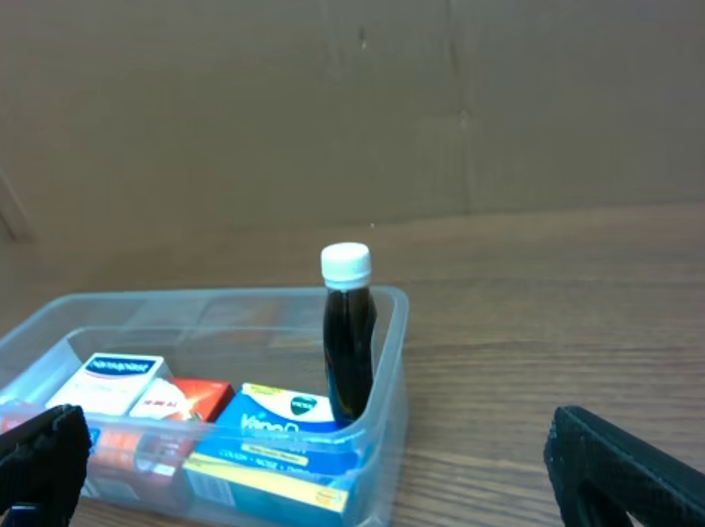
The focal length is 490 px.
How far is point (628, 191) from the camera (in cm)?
54.1
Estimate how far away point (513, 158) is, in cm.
56.6
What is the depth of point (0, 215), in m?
0.958
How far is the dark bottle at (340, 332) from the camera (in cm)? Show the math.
Physical size ~ 2.9 cm
Opposite edges: (323, 333), (371, 332)
Size in pixels = sqrt((371 - 323)**2 + (333 - 332)**2) = 48 px
Depth = focal length * physical size / size in pixels = 490 * 2.9 / 48 = 29.6 cm
